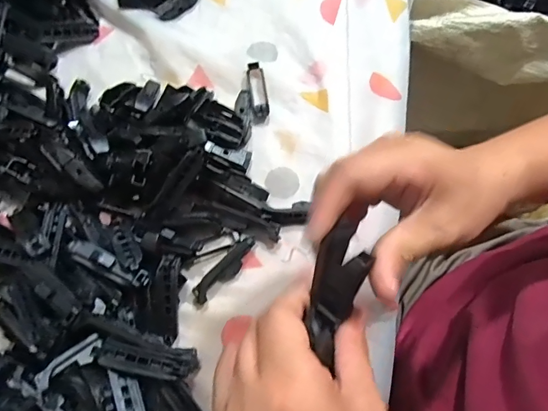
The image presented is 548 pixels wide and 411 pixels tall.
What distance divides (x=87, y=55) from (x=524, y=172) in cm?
42.4

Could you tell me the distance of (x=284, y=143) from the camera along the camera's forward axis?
15.55 inches

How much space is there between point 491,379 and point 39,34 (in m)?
0.515

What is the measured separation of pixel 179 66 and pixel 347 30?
178 mm

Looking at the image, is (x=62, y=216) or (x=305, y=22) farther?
(x=305, y=22)

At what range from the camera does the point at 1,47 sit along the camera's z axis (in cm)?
43.0

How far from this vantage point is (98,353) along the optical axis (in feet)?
1.059

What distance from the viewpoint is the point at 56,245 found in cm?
34.5

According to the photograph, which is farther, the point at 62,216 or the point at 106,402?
the point at 62,216

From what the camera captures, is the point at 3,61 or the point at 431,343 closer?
the point at 431,343

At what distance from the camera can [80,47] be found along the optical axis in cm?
43.7

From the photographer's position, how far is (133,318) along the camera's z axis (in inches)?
13.60

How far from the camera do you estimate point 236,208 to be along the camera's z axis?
1.197 ft

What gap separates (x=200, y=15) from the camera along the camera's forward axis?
43.4 centimetres

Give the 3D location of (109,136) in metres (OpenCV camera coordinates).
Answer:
(-0.153, -0.064, 0.381)

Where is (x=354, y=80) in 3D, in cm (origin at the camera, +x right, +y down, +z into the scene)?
(8.2, -12.7, 40.7)

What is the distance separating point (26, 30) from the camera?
417 millimetres

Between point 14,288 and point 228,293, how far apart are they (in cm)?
17.7

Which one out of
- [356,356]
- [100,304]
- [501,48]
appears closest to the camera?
[356,356]

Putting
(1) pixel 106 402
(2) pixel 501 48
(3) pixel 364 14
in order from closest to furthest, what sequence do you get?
(1) pixel 106 402, (3) pixel 364 14, (2) pixel 501 48

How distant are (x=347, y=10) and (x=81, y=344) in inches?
15.86

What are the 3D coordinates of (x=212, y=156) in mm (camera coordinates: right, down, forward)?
(-56, -45, 373)

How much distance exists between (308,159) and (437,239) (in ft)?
0.672
